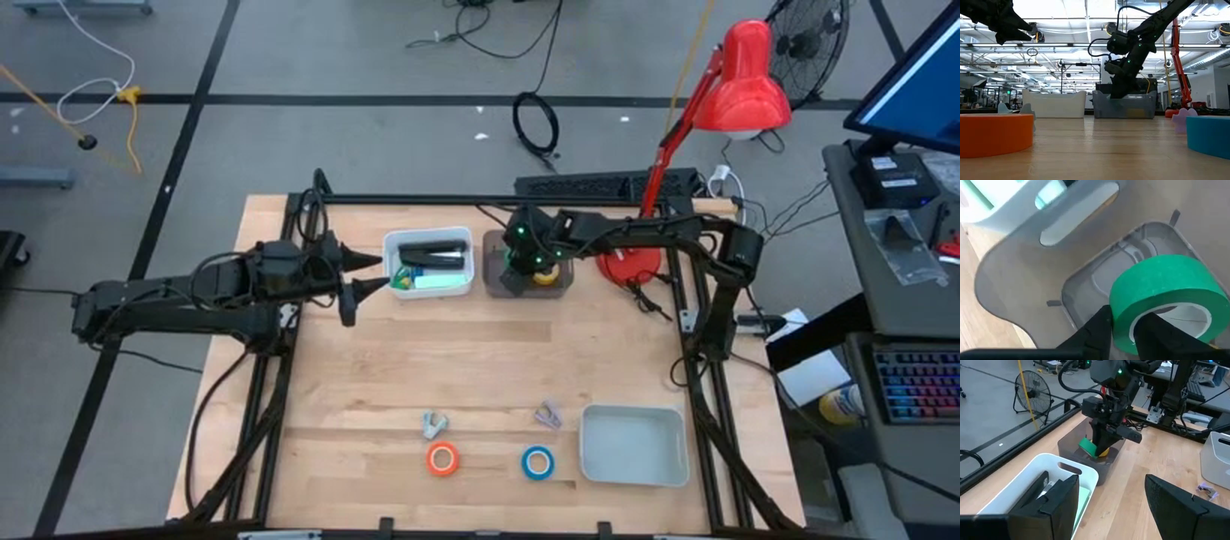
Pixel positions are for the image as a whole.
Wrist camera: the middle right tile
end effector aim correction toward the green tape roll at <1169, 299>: 19 mm right; 20 mm up
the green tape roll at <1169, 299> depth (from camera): 79 mm
